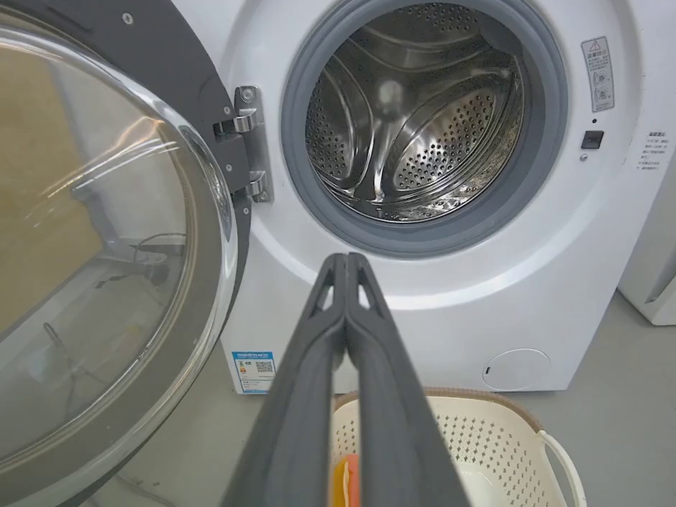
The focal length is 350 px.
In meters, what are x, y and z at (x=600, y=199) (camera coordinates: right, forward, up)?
(0.332, 0.422, 0.068)

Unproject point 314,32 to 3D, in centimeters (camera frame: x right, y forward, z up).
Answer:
(-2.5, 36.0, 23.4)

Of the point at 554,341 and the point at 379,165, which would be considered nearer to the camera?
the point at 554,341

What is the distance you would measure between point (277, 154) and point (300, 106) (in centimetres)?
6.5

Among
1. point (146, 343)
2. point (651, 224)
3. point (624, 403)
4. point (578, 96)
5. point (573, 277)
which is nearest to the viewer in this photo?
point (146, 343)

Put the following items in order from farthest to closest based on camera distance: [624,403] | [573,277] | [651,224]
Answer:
[651,224] > [624,403] > [573,277]

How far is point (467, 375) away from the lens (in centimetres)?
60.0

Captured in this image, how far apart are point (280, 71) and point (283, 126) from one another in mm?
59

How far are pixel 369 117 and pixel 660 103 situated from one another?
1.661 ft

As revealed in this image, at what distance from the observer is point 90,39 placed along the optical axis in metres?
0.228

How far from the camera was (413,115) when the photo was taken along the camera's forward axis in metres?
0.740

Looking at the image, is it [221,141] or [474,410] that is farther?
[474,410]

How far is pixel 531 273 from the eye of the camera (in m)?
0.480

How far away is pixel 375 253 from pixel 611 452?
0.514 metres

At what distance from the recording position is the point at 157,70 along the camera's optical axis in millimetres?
270

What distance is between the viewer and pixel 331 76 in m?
0.698

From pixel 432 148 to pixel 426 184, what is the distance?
3.19 inches

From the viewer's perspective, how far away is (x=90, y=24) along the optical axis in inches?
8.87

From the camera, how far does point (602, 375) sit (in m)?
0.670

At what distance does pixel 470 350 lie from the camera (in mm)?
566

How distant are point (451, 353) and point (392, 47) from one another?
57.3cm

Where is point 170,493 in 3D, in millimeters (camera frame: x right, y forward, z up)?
(-257, 543, -367)

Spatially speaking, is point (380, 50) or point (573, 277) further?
point (380, 50)
